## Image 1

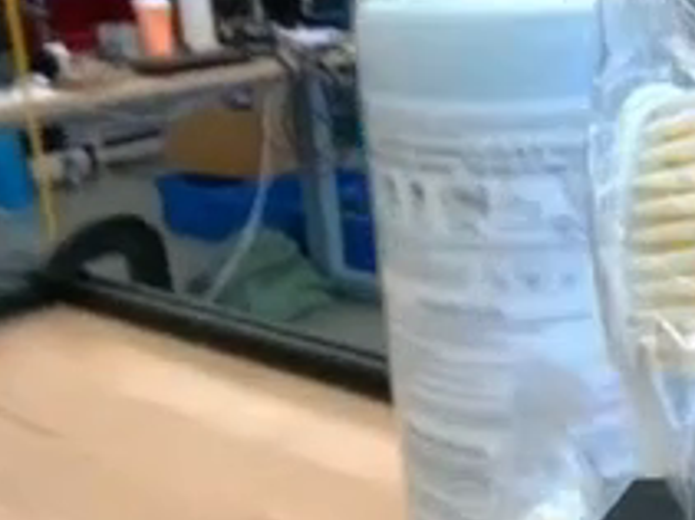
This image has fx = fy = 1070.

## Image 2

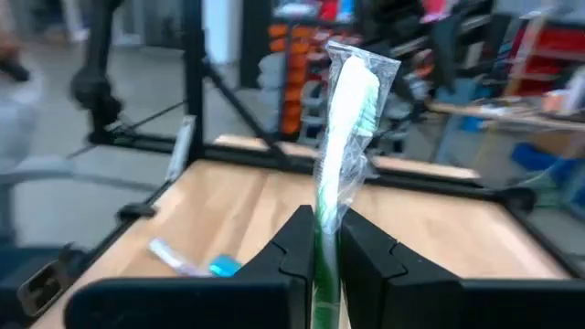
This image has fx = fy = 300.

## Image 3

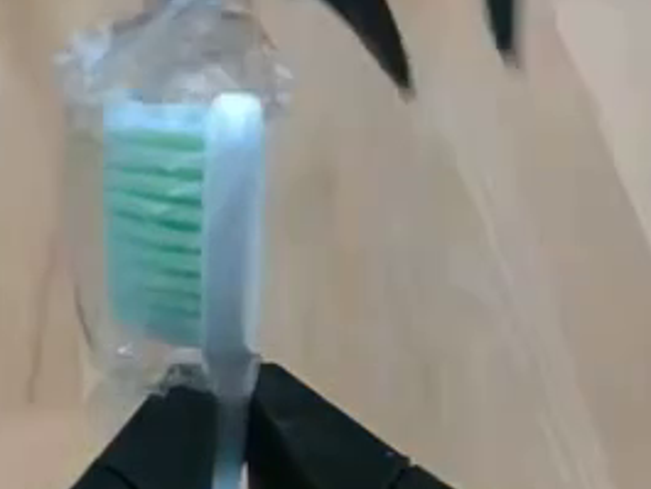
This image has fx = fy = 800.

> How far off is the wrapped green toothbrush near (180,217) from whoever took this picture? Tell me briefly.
The depth is 10.2 centimetres.
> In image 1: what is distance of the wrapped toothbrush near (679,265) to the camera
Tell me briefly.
Around 10.5 centimetres.
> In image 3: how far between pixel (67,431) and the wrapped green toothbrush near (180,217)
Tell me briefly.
About 30.8 centimetres, straight-line.
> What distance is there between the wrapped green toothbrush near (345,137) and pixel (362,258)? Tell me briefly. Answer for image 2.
Roughly 4.2 centimetres in a straight line.
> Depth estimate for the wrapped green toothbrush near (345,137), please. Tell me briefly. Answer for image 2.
It's roughly 9.7 centimetres from the lens.
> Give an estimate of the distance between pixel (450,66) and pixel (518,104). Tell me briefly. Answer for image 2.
Approximately 269.2 centimetres.
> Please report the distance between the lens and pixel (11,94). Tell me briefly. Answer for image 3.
Approximately 53.9 centimetres.
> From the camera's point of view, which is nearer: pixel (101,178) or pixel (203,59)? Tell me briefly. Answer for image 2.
It's pixel (203,59).
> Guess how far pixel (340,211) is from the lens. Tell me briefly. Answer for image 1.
336.5 centimetres.
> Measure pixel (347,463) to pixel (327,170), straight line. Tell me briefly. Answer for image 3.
Around 39.1 centimetres.
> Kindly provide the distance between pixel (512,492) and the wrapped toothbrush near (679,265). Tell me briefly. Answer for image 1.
Looks like 25.4 centimetres.
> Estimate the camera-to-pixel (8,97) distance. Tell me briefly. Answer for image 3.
Roughly 53.7 centimetres.
